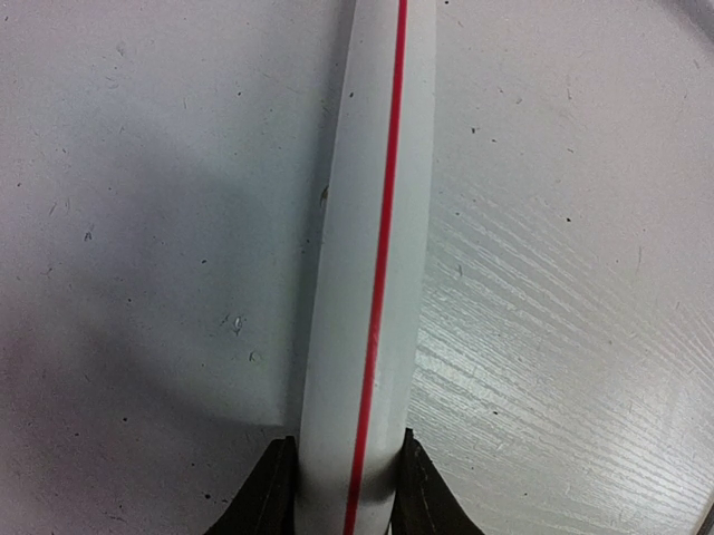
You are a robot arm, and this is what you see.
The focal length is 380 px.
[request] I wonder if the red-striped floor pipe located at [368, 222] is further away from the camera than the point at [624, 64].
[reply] No.
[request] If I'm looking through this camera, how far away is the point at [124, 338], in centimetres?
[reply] Approximately 9.4 centimetres.
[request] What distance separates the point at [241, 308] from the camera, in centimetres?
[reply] Roughly 9.8 centimetres from the viewpoint.
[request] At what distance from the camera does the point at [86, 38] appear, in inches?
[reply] Maybe 4.0 inches.
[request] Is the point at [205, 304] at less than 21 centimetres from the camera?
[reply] Yes.
